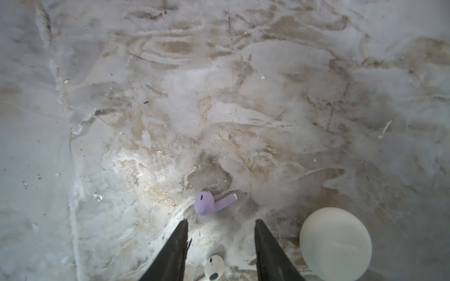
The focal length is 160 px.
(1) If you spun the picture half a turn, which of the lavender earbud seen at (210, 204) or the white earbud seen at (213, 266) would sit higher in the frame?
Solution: the white earbud
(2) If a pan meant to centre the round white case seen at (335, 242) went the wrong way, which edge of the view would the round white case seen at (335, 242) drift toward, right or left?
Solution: right
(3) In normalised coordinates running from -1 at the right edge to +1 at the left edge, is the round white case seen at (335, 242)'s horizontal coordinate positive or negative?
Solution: negative
